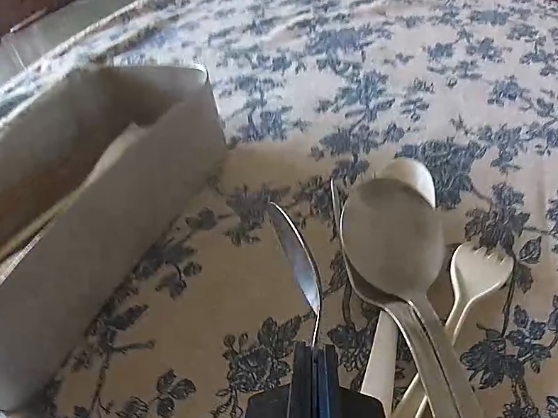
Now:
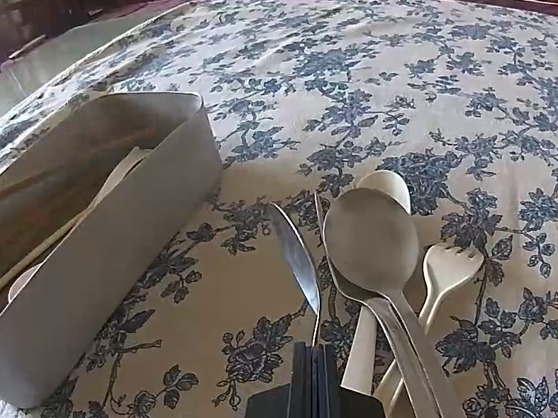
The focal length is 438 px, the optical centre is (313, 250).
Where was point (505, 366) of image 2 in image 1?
[534, 382]
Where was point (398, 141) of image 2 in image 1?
[417, 127]
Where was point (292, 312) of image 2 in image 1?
[301, 314]
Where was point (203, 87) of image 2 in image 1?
[208, 62]
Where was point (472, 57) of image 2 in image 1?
[492, 43]
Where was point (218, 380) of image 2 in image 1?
[218, 388]
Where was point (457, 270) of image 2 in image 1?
[487, 275]
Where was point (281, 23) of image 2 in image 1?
[291, 0]
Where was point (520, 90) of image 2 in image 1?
[543, 80]
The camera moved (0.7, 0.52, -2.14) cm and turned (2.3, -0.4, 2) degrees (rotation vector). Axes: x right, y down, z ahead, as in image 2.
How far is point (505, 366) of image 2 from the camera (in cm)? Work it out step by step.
In image 1: (534, 382)
Lens distortion: too large to triangulate
Estimated depth ≈ 16.5 cm
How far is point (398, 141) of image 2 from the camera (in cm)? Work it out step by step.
In image 1: (417, 127)
Lens distortion: too large to triangulate
Estimated depth ≈ 28.6 cm
